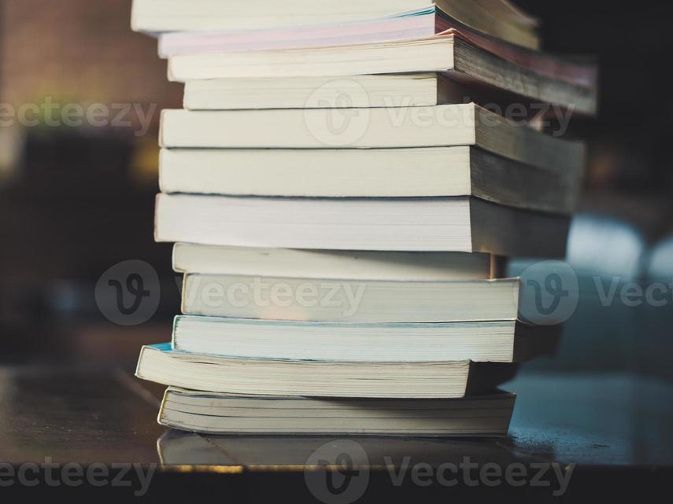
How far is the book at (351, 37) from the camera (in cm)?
79.1
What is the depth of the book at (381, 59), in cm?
77.8
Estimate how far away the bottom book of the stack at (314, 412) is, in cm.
76.5
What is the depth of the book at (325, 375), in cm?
74.9
